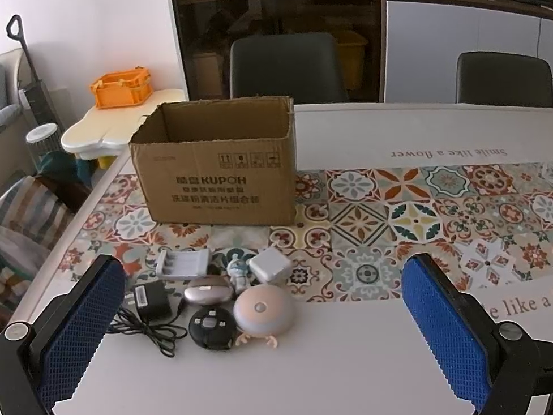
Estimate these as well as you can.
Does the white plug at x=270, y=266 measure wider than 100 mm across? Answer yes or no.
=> No.
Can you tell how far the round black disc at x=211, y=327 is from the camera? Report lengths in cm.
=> 36.1 cm.
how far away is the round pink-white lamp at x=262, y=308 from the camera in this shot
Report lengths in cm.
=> 37.1 cm.
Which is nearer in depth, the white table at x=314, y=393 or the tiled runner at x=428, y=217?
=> The white table.
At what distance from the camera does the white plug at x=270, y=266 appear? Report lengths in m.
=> 0.431 m.
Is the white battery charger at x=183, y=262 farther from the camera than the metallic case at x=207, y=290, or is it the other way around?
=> The white battery charger.
